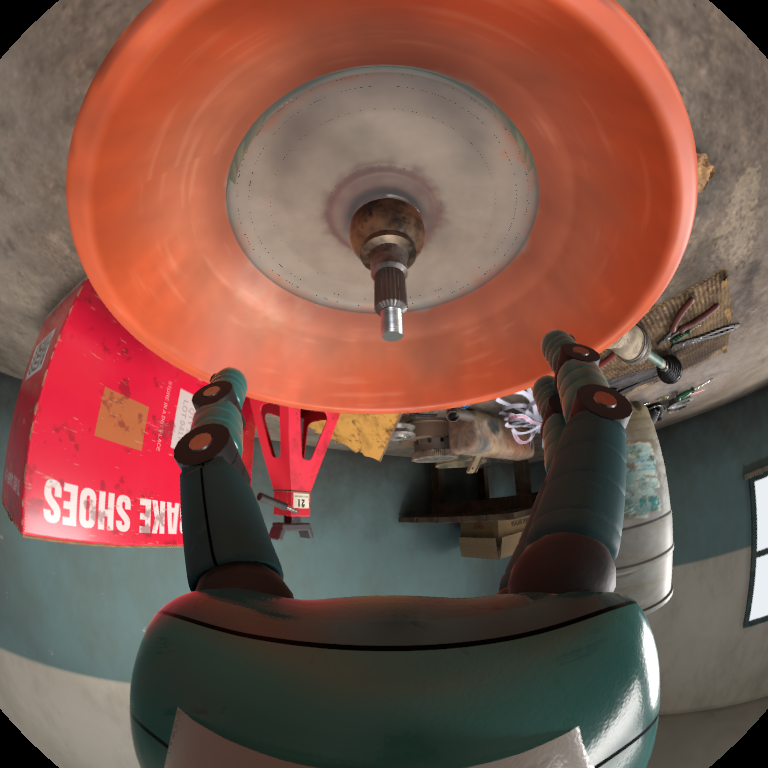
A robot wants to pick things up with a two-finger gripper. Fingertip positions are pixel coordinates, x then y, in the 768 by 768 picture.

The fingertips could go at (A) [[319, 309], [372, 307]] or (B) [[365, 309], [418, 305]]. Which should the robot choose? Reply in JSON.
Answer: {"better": "B", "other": "finger_hits_object"}

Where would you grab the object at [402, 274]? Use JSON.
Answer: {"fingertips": [[348, 288], [430, 313]]}

